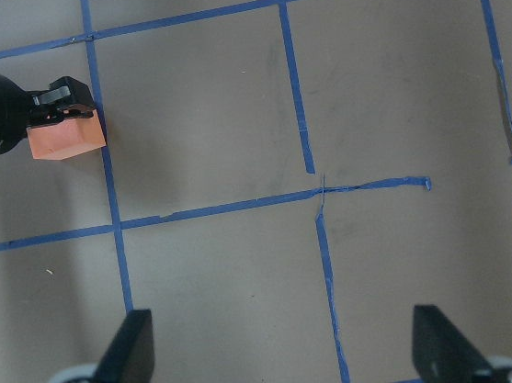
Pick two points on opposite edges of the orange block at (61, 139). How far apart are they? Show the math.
Physical span ~ 7.8 cm
Edge pixels: (30, 148), (101, 129)
Apparent span = sqrt((101 - 30)**2 + (148 - 129)**2) = 73 px
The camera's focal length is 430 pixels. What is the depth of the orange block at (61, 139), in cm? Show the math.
Depth = focal length * physical span / apparent span = 430 * 7.8 / 73 = 45.9 cm
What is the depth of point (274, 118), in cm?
50.5
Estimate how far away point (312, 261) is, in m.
0.499
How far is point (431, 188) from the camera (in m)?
0.492
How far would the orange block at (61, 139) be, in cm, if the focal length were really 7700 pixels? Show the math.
Depth = focal length * physical span / apparent span = 7700 * 7.8 / 73 = 822.7 cm
